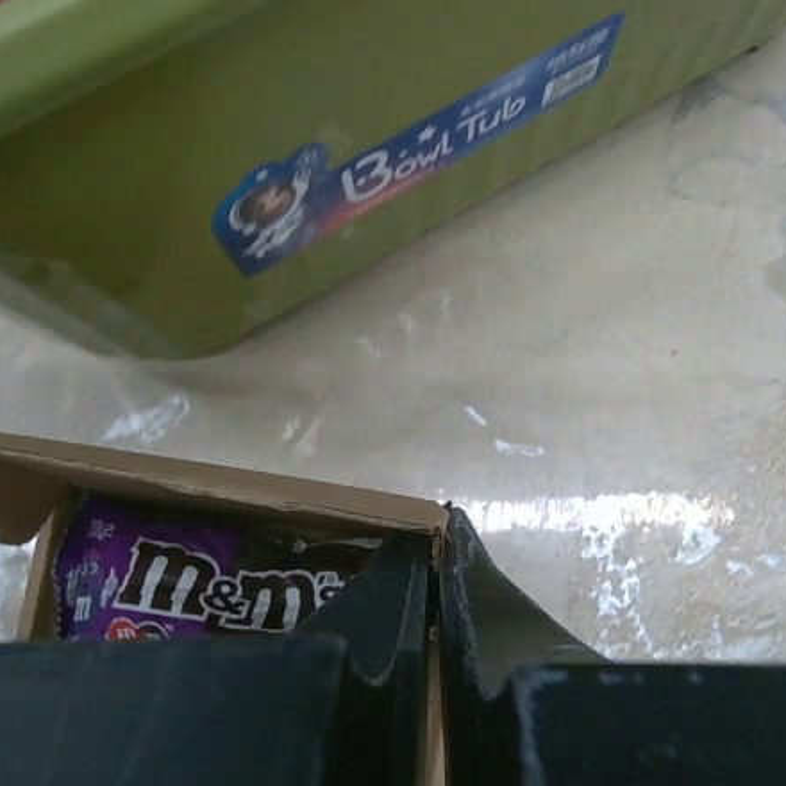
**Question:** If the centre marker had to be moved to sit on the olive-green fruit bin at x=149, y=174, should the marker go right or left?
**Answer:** left

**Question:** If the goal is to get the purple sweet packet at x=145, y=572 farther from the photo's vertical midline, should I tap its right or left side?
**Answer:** right

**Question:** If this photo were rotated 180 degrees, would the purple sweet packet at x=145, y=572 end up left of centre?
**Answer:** no

